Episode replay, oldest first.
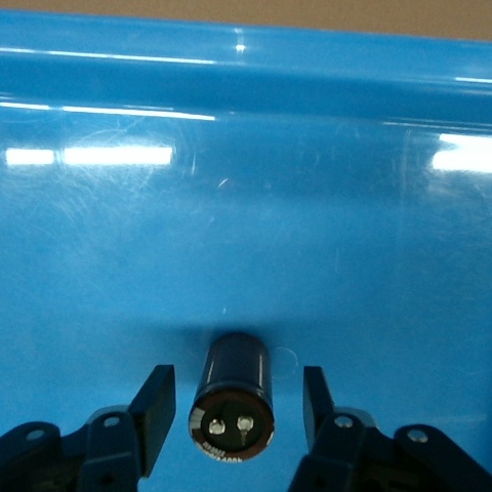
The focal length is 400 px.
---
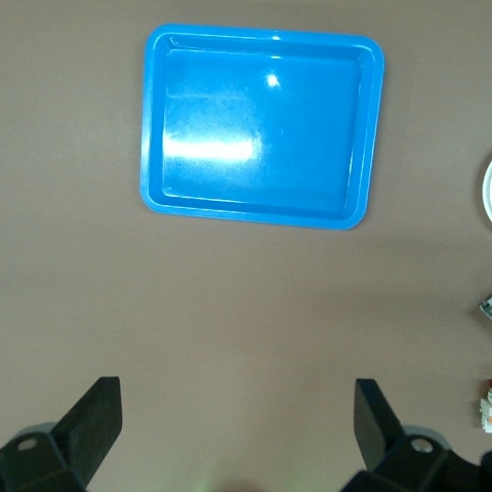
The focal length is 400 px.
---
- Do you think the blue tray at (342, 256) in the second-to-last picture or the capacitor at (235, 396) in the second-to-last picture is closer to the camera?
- Of the blue tray at (342, 256) in the second-to-last picture and the capacitor at (235, 396) in the second-to-last picture, the shallower in depth is the capacitor.
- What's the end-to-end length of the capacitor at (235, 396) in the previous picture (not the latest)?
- The length of the capacitor at (235, 396) in the previous picture (not the latest) is about 5.2 centimeters.
